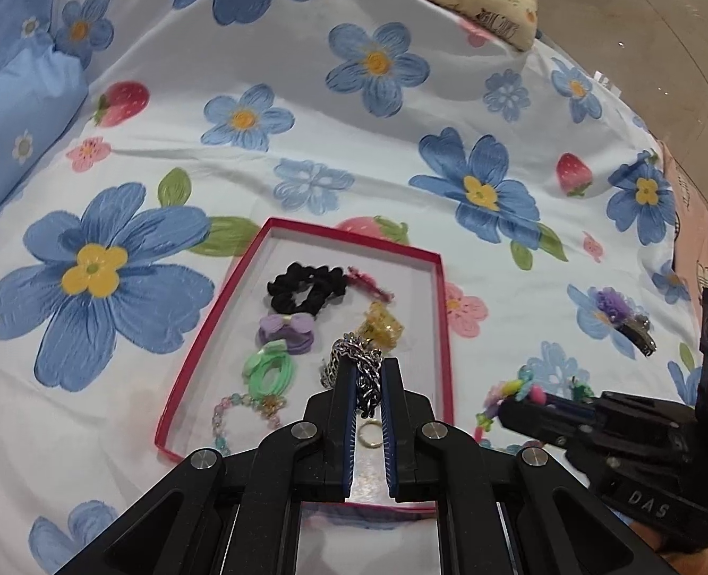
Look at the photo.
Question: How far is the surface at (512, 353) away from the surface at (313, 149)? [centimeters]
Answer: ~40.0 cm.

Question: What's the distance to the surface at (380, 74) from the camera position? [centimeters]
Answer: ~44.9 cm.

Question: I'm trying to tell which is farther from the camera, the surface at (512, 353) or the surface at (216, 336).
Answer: The surface at (512, 353).

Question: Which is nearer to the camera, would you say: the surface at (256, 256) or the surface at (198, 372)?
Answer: The surface at (198, 372).

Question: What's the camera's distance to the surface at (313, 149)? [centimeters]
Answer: ~47.2 cm.

